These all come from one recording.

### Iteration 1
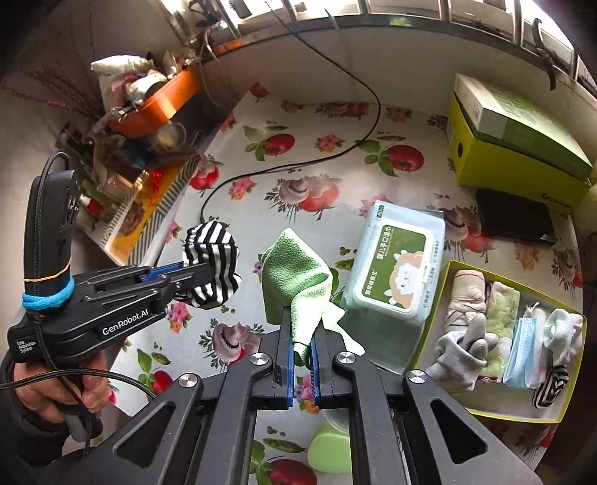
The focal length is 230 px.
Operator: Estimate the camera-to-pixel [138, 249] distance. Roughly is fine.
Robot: Roughly 16 inches from the viewpoint.

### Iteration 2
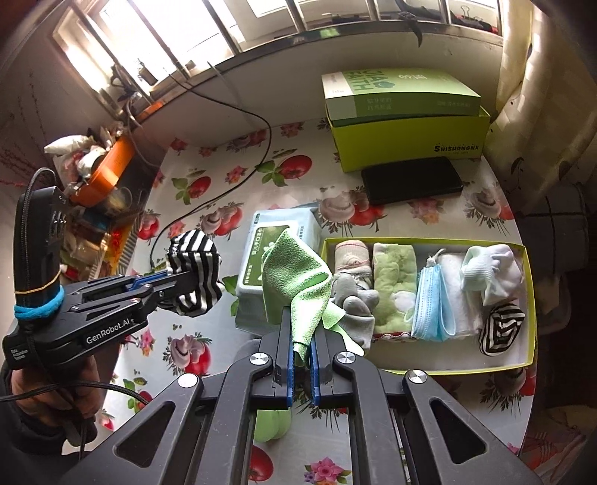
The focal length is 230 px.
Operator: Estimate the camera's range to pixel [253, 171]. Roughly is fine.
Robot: Depth: 18 inches.
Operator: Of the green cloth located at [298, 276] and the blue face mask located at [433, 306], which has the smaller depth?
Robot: I'd say the green cloth.
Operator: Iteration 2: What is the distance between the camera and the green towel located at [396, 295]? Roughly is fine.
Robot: Roughly 9 inches from the viewpoint.
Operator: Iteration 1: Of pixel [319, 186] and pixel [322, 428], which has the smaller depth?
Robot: Pixel [322, 428] is closest.
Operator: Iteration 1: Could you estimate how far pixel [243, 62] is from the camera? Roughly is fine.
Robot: Roughly 15 inches from the viewpoint.
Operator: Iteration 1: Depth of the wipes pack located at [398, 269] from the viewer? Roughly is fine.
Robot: Approximately 8 inches.
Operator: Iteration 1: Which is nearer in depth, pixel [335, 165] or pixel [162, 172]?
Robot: That's pixel [335, 165].
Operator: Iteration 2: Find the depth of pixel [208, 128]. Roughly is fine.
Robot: Roughly 20 inches from the viewpoint.
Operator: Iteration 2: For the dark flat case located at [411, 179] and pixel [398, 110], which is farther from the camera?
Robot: Looks like the dark flat case located at [411, 179].
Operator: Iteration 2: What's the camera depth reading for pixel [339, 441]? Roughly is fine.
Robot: It's roughly 8 inches from the lens.
